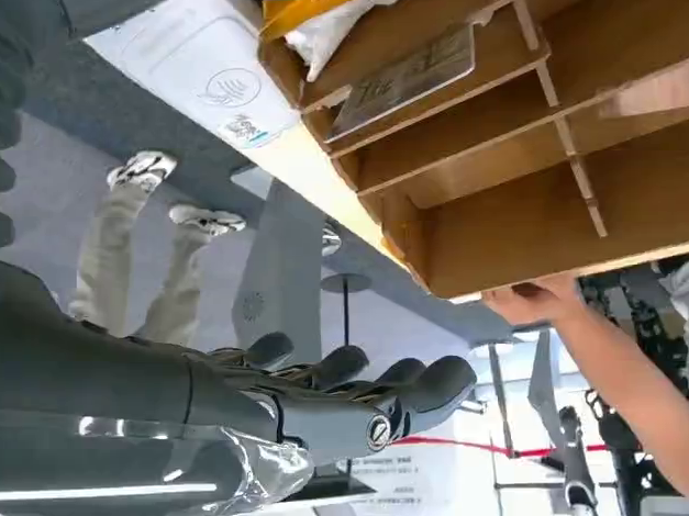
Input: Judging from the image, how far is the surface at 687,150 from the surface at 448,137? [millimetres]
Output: 116 millimetres
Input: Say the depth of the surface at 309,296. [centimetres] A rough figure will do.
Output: 151 centimetres
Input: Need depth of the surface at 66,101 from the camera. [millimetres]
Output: 1313 millimetres
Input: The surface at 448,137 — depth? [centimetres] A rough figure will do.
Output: 23 centimetres
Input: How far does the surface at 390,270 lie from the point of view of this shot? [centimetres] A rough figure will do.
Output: 253 centimetres
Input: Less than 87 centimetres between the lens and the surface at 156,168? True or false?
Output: false
